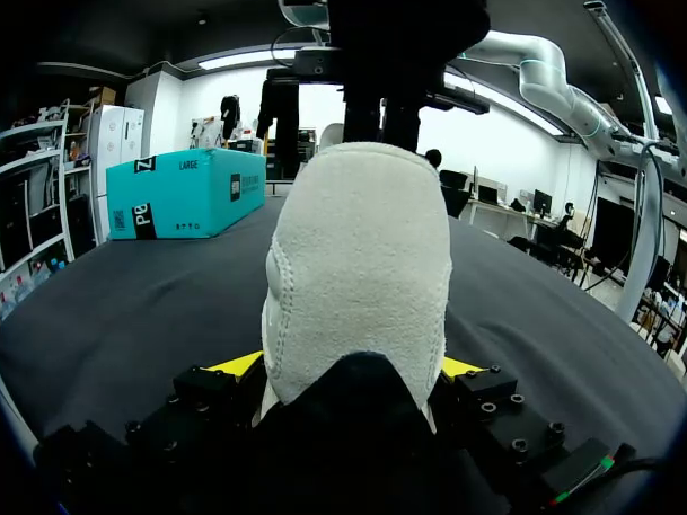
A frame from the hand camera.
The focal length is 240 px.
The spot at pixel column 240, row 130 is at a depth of 8.8 feet.
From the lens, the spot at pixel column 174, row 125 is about 8.2 feet away.
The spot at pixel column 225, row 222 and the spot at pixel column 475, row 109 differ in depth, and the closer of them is the spot at pixel column 475, row 109.
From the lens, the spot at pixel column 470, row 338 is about 0.6 feet away.
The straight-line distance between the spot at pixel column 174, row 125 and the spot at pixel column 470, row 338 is 13.4 feet.
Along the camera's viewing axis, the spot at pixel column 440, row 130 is 9.5 feet out.
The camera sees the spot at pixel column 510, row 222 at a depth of 10.7 feet.
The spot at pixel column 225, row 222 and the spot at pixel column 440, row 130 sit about 11.4 feet from each other.
